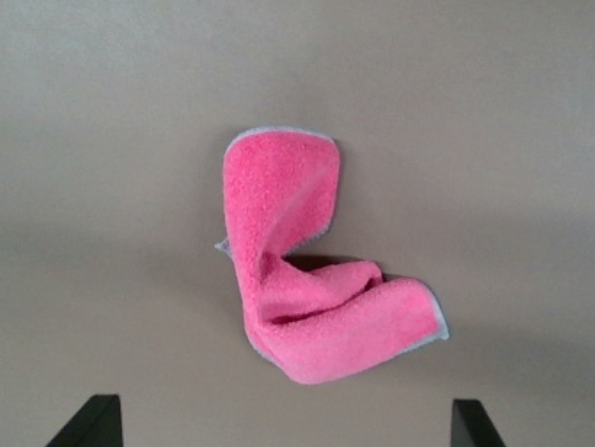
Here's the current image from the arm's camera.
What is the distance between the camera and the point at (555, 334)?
0.378 m
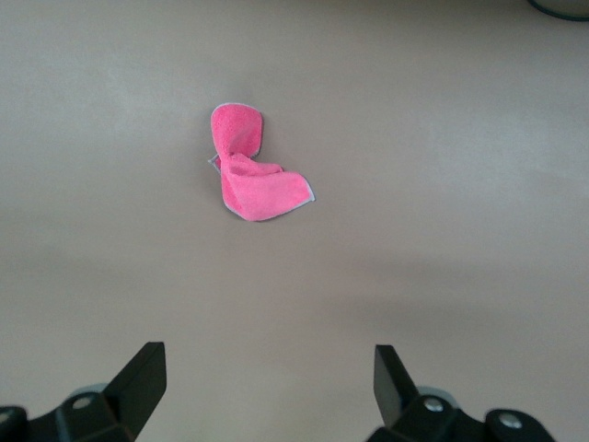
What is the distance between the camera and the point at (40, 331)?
0.579 m
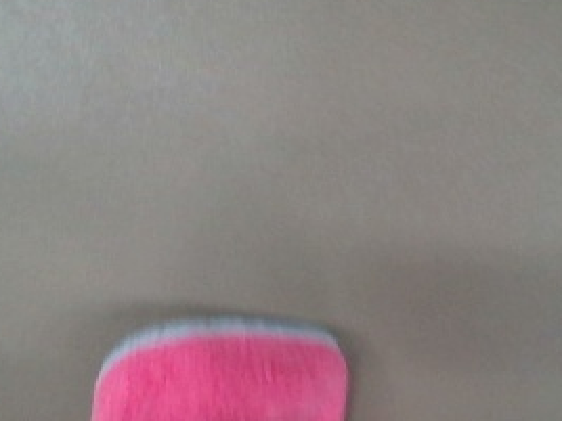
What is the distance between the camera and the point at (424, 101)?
0.243 m
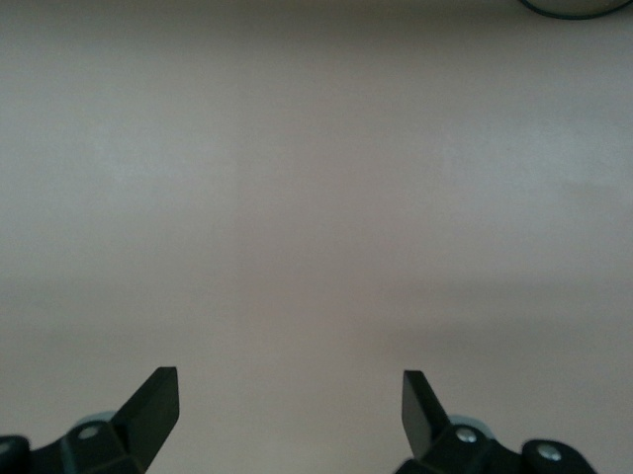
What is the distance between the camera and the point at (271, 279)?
0.549 m
